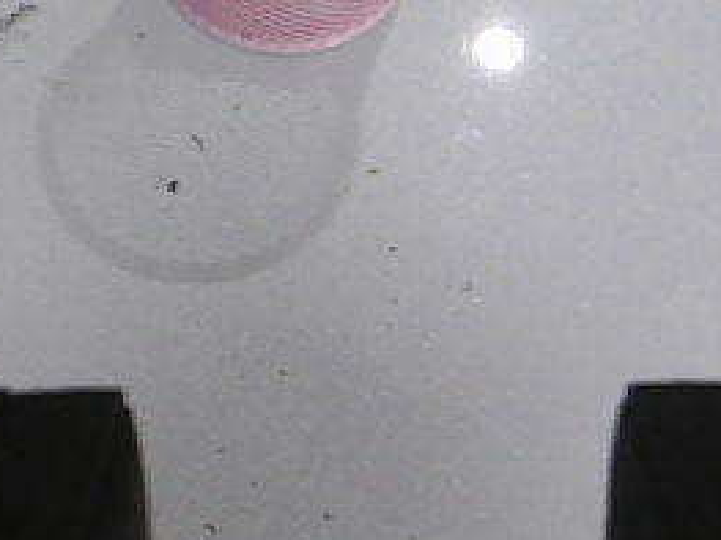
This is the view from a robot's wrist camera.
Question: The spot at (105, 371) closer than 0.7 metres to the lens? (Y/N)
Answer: Y.

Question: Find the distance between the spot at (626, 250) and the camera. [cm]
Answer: 38.5 centimetres.

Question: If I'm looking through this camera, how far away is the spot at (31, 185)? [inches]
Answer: 15.0 inches.

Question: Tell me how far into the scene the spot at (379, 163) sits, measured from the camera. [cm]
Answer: 39.0 centimetres.

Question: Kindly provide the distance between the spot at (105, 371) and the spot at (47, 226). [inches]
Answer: 1.8 inches.

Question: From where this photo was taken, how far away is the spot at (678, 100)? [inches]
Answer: 16.0 inches.

